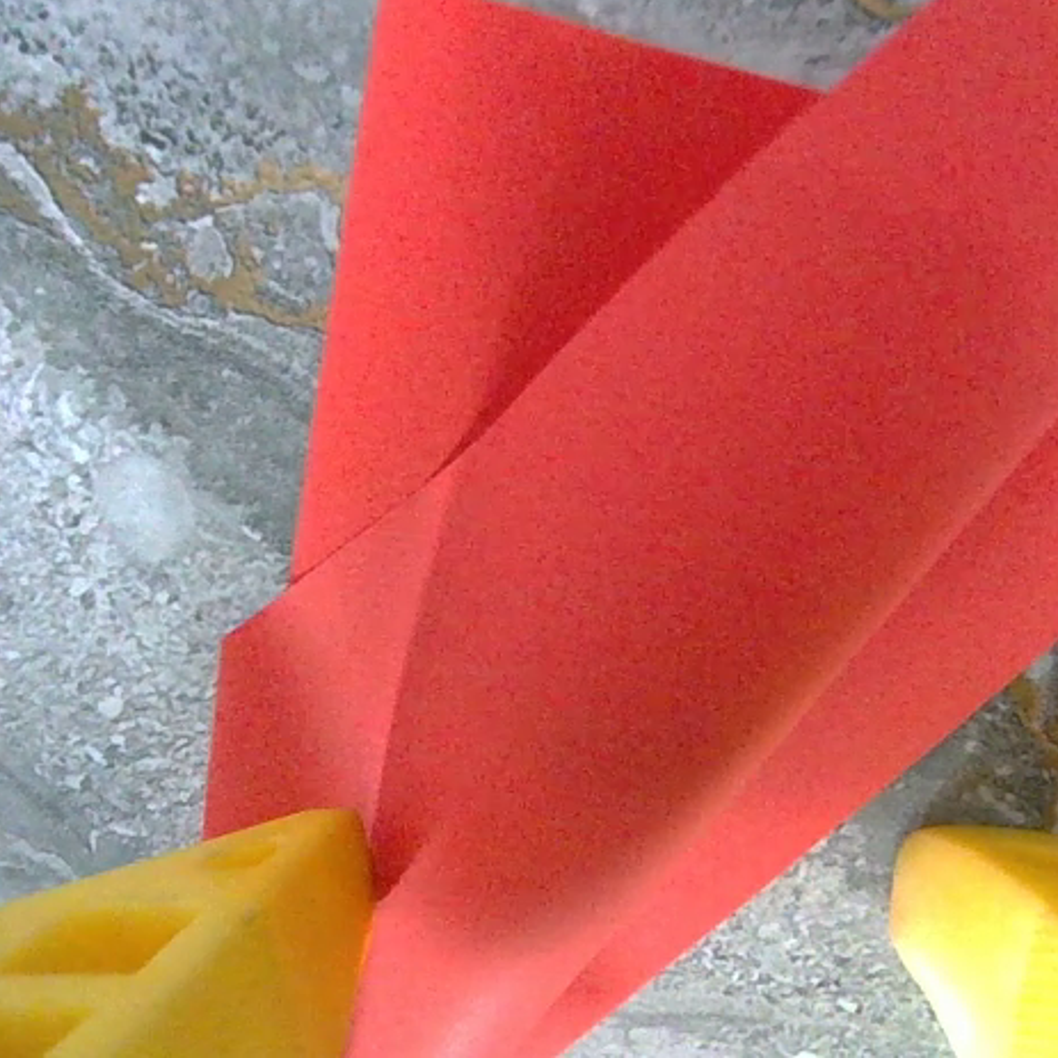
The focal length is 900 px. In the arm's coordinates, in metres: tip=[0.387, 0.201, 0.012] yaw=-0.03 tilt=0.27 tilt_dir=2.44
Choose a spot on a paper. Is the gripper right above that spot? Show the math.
Paper: at (784, 465)
Where the gripper would land: (659, 848)
Offset right in the image ≈ 0.013 m
Offset up in the image ≈ 0.042 m
Image right, in the arm's axes = (cos(yaw), sin(yaw)) = (cos(-0.03), sin(-0.03)) = (1.000, -0.030)
Image up, in the arm's axes = (-sin(yaw), cos(yaw)) = (0.030, 1.000)
Move = offset right · image right + offset up · image up = 0.013 · (1.000, -0.030) + 0.042 · (0.030, 1.000) = (0.014, 0.042) m
Target = tip + move = (0.387, 0.201) + (0.014, 0.042) = (0.401, 0.243) m
Distance to move = √(0.014² + 0.042²) = 0.044 m
Lined up (within 0.02 m)? 0.044 ≥ 0.02, so no
